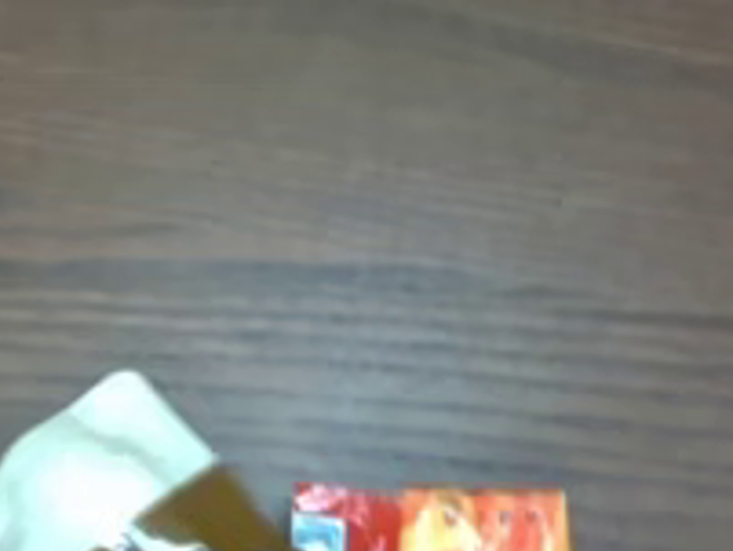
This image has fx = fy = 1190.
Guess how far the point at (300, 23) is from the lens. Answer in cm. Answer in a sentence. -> In this image, the depth of the point at (300, 23) is roughly 44.7 centimetres.
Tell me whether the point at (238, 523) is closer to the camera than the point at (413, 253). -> Yep
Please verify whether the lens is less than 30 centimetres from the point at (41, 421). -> Nope
